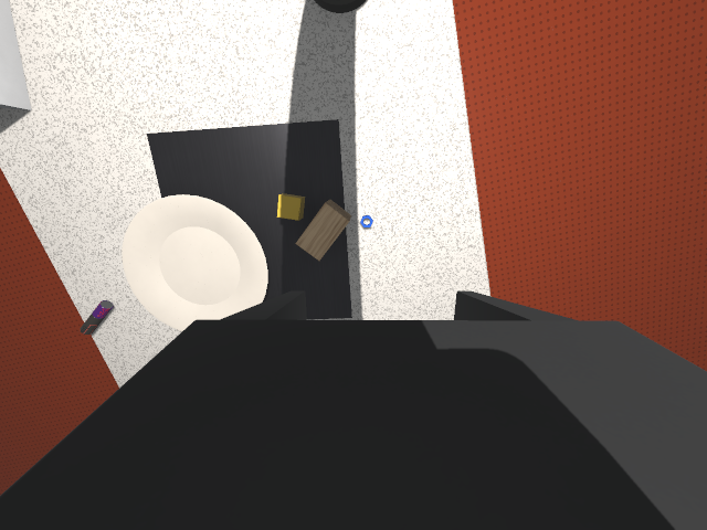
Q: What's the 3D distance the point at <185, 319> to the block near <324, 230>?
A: The distance is about 28.0 cm.
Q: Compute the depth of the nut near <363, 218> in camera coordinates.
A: Depth: 42.2 cm.
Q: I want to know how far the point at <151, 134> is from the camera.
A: Estimated at 40.8 cm.
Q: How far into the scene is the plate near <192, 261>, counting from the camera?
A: Roughly 45.3 cm.
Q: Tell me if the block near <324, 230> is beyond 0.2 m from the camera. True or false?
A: true
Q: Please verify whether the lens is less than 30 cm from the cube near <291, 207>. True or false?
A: false
